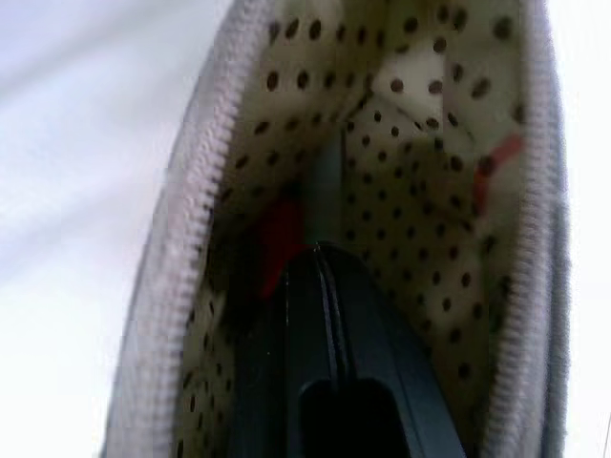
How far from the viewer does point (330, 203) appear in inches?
4.66

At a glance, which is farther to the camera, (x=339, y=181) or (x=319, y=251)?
(x=339, y=181)

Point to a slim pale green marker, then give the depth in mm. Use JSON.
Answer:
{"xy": [325, 181], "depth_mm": 118}

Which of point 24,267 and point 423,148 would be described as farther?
point 24,267

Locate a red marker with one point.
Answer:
[276, 244]

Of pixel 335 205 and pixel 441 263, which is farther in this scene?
pixel 335 205

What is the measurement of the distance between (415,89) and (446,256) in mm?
43

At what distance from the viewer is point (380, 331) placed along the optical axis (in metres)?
0.062

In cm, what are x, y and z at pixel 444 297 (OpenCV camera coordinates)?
(3.2, 1.5, 8.3)

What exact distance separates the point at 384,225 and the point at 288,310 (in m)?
0.052

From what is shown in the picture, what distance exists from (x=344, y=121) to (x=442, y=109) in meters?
0.032

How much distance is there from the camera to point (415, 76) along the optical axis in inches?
3.69

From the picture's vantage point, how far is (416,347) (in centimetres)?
6.2

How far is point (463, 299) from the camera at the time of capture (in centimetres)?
7.7

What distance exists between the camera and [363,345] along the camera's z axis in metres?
0.060

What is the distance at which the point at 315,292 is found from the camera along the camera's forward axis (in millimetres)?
68

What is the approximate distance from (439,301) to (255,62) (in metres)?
0.062

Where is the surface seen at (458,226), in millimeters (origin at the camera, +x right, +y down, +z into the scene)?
(35, 0, 82)

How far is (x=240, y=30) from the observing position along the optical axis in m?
0.055
